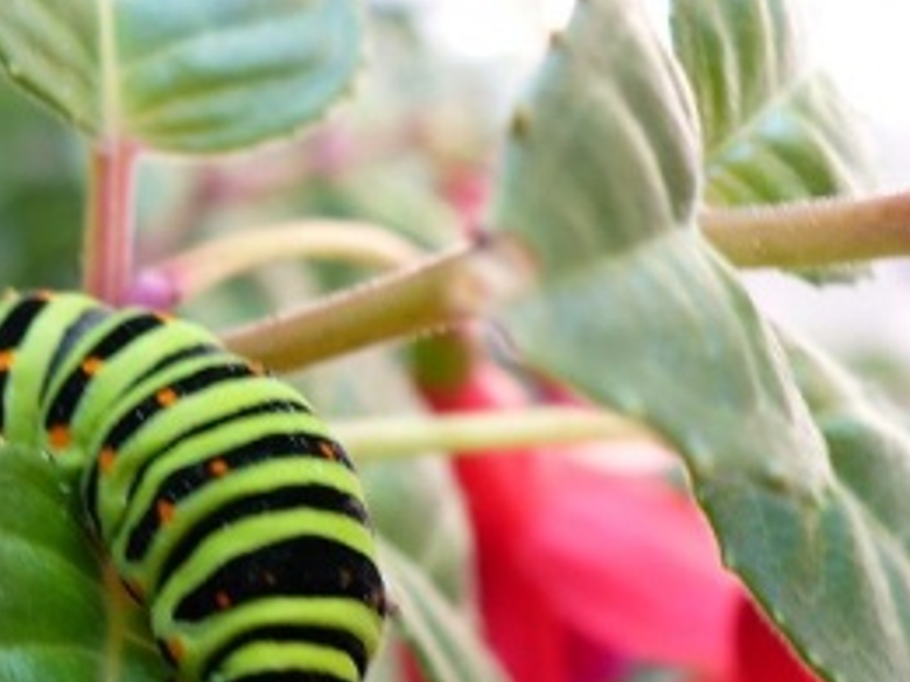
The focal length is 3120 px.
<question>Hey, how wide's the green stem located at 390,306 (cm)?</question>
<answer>0.2 cm</answer>
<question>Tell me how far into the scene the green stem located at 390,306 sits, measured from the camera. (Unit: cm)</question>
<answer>10.6 cm</answer>
